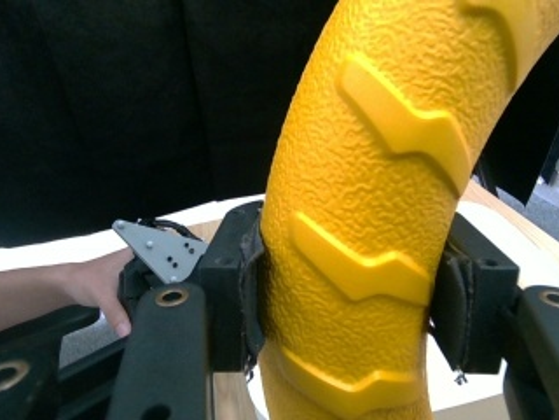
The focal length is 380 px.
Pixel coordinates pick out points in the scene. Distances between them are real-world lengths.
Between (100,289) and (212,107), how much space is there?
3.440 feet

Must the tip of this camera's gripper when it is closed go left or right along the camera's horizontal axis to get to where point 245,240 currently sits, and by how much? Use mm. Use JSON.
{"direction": "left", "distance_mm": 25}

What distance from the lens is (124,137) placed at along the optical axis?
1.278 meters

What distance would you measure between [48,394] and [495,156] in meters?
1.629

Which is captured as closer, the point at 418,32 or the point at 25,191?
the point at 418,32

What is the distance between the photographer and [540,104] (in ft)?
3.909

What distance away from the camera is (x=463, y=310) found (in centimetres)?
7.1

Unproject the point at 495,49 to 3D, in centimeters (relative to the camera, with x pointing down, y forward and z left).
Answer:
(-2.7, 6.1, -3.7)

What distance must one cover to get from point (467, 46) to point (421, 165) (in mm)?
21

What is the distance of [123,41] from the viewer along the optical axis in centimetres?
111.3

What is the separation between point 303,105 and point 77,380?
2.44 inches

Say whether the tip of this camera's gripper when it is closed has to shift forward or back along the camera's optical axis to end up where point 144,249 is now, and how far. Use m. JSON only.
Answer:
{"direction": "forward", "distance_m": 0.207}

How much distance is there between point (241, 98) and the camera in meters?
1.335

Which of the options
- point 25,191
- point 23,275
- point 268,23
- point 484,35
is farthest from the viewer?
point 25,191

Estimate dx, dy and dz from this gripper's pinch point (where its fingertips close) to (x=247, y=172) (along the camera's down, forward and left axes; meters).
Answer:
(-0.155, 1.405, 0.142)

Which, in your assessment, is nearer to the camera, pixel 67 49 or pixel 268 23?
pixel 67 49

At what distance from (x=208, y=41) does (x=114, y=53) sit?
10.82 inches

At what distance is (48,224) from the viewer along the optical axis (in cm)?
142.6

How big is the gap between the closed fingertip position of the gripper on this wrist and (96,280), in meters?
0.332

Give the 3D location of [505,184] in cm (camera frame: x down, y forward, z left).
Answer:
(-9.8, 140.0, -87.5)

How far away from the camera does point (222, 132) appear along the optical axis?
138.6 cm

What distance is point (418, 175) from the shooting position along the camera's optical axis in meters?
0.067

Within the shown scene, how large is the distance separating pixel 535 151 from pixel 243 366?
4.903 feet

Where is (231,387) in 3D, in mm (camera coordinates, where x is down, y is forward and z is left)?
(179, 386, 48)

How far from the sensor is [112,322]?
1.146 feet

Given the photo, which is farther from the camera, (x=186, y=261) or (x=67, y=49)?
(x=67, y=49)

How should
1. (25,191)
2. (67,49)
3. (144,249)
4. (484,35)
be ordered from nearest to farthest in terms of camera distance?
1. (484,35)
2. (144,249)
3. (67,49)
4. (25,191)
